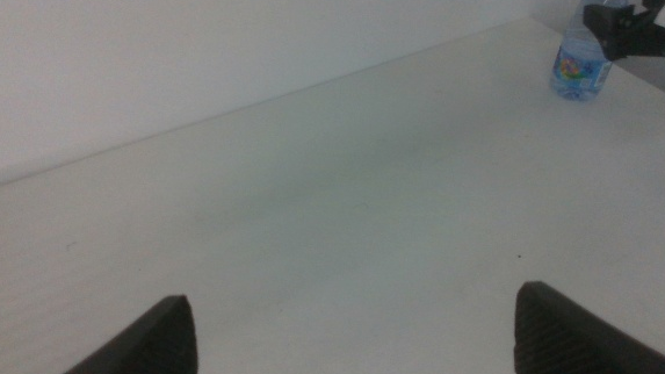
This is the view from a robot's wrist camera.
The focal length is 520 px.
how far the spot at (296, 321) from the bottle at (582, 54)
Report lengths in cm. Approx. 44.7 cm.
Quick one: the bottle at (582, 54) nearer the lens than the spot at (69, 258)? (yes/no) No.
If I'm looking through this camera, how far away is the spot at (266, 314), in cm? Approx. 46.5 cm.
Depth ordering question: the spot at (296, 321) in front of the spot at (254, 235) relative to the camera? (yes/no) Yes.
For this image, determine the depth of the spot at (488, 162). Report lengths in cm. Approx. 61.9 cm.
